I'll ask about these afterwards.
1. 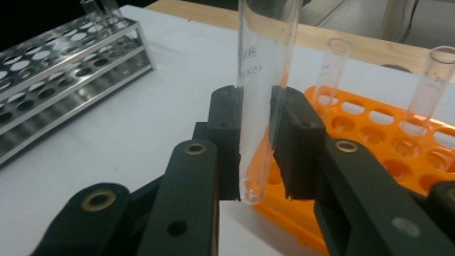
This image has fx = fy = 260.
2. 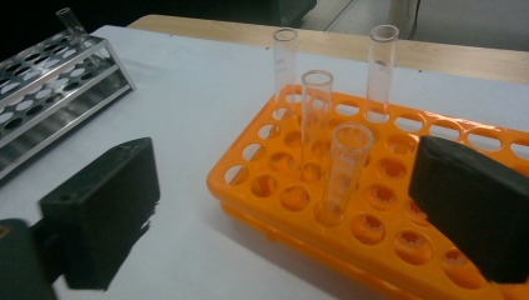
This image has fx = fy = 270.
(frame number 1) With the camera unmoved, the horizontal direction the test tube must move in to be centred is left.
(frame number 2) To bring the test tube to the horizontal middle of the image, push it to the left.
